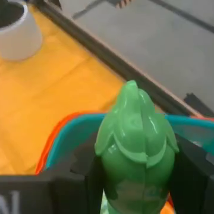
Question: What's the camera depth reading for the green plastic toy vegetable near [136, 149], in metres? Reply in plain English.
Answer: About 0.070 metres from the camera.

Question: What distance separates the spot at pixel [149, 155] from the camera, in metres? Reply in plain English.
Answer: Its depth is about 0.071 metres.

Question: What's the range from the camera to the spot at pixel [122, 117], in metres? Reply in plain English.
Answer: Looks like 0.074 metres.

